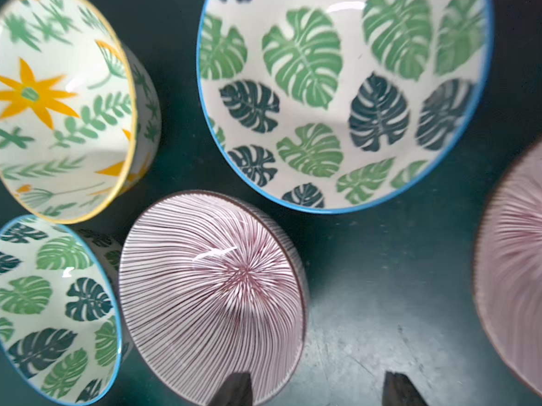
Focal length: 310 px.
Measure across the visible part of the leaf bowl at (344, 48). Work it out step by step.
True size ≈ 12.4 cm
Opposite edges: (197, 79), (485, 79)
Apparent size = 485 − 197 = 288 px
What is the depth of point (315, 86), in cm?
17.6
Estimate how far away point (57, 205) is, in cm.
19.1
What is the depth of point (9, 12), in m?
0.181
